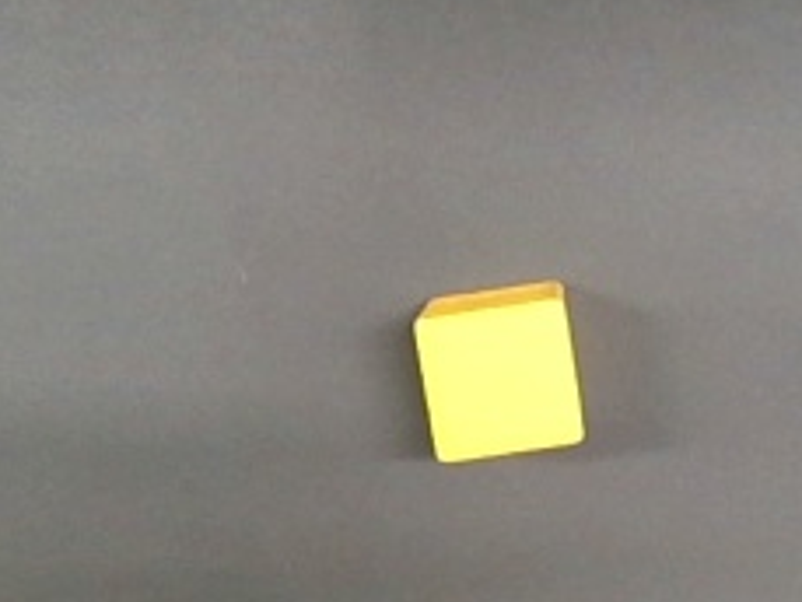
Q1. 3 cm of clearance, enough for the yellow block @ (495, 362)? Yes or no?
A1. no

